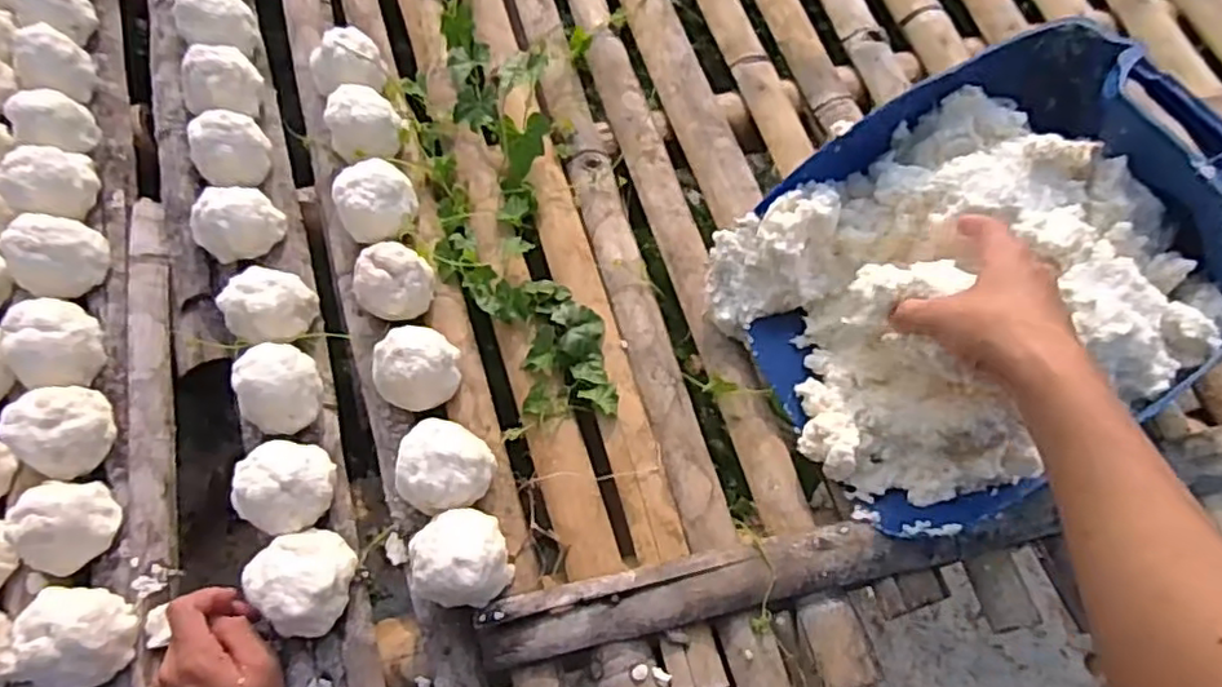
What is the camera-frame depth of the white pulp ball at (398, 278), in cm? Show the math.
Opposite edges: (351, 284), (435, 283)
True span across the line of sight: about 7.3 cm
Apparent span = sqrt((435 - 351)^2 + (284 - 283)^2) = 84 px
Focal length: about 760 px
Depth = focal length * true span / apparent span = 760 * 7.3 / 84 = 66.0 cm
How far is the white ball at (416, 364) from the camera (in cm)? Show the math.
Opposite edges: (370, 369), (461, 369)
True span across the line of sight: about 7.4 cm
Apparent span = 461 - 370 = 91 px
Depth = focal length * true span / apparent span = 760 * 7.4 / 91 = 61.8 cm
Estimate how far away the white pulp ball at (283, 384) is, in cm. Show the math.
Opposite edges: (274, 343), (274, 436)
True span across the line of sight: about 7.6 cm
Apparent span = 436 - 343 = 93 px
Depth = focal length * true span / apparent span = 760 * 7.6 / 93 = 62.1 cm
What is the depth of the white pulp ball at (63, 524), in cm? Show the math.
Opposite edges: (5, 520), (123, 519)
True span across the line of sight: about 9.1 cm
Apparent span = sqrt((123 - 5)^2 + (520 - 519)^2) = 118 px
Depth = focal length * true span / apparent span = 760 * 9.1 / 118 = 58.6 cm
